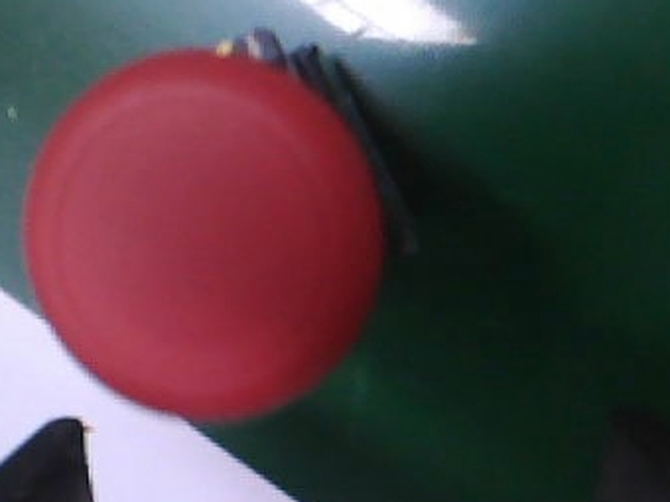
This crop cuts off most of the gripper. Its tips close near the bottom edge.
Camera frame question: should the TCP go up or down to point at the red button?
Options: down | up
up
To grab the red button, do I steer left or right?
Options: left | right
left
